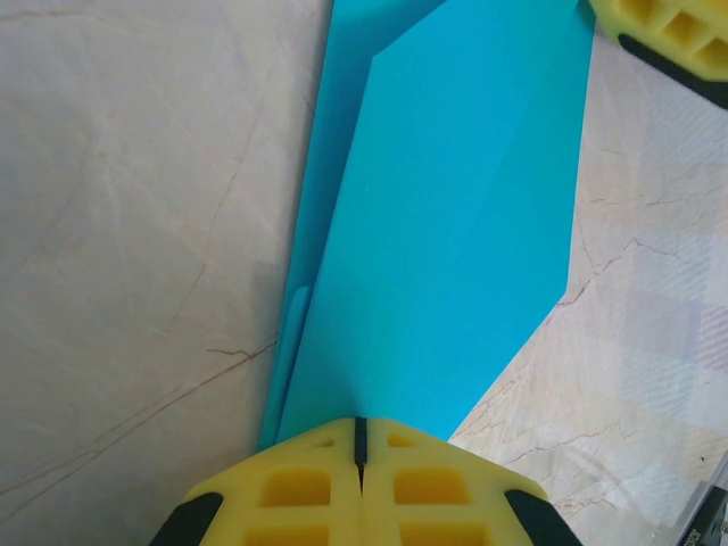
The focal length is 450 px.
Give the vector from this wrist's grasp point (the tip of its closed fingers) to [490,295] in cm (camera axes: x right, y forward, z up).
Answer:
(3.4, 2.4, 3.0)

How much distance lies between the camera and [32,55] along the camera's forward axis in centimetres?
5.1

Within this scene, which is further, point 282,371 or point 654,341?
point 654,341

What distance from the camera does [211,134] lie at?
0.07m

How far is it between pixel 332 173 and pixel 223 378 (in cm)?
4.0

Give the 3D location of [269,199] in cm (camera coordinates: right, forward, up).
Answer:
(-1.5, 7.4, 1.2)

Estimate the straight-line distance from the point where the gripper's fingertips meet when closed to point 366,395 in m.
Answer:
0.01

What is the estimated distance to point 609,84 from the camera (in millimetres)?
145

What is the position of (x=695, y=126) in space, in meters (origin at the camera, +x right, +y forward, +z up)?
(0.160, 0.208, 0.070)

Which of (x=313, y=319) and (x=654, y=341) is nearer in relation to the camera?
(x=313, y=319)

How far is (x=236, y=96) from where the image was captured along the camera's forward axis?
67 mm

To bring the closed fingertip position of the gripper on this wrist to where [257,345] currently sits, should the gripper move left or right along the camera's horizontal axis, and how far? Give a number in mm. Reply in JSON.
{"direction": "left", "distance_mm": 18}

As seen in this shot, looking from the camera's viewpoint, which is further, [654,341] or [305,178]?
[654,341]

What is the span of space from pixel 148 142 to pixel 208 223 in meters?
0.01

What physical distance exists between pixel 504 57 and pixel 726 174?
0.774 ft

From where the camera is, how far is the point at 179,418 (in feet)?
0.23

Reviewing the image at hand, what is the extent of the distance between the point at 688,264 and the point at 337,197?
0.24 metres

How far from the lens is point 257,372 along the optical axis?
3.05 inches

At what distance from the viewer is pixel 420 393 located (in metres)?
0.10

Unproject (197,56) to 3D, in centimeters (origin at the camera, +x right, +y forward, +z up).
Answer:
(-2.3, 6.3, 3.1)

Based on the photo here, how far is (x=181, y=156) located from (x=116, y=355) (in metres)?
0.03

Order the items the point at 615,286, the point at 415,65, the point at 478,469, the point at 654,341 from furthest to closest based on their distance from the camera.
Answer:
1. the point at 654,341
2. the point at 615,286
3. the point at 415,65
4. the point at 478,469

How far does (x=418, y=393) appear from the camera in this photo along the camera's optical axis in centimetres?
10.5

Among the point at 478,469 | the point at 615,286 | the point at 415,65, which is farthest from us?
the point at 615,286

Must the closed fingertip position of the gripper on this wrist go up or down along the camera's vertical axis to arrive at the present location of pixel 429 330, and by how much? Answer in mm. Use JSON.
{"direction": "up", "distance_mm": 22}

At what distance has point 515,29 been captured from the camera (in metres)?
0.11
